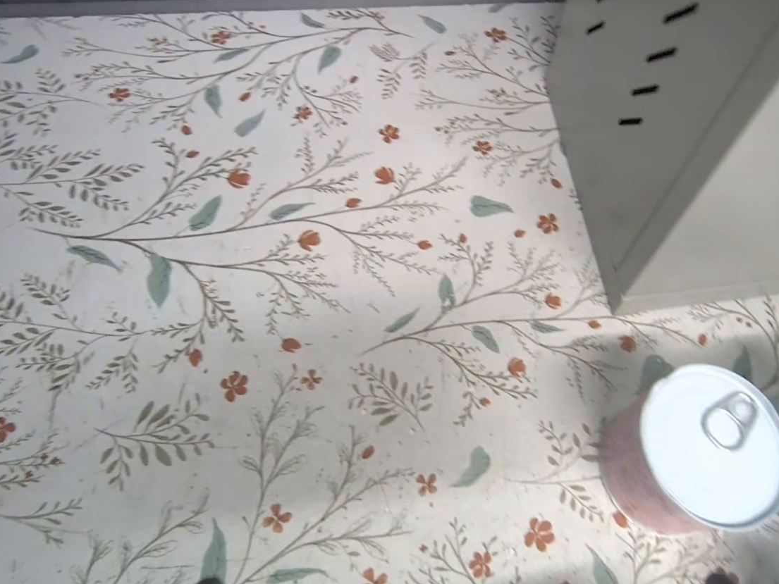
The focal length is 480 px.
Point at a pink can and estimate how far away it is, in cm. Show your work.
Position in the image: (696, 449)
Edges: (622, 511), (774, 409)
Size in pixels = sqrt((774 - 622)^2 + (511 - 409)^2) = 183 px
True size ≈ 9.2 cm
Distance from the camera = focal length * true size / size in pixels = 480 * 9.2 / 183 = 24.1 cm
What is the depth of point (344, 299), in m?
0.315
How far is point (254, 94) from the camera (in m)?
0.381
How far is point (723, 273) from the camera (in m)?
0.298
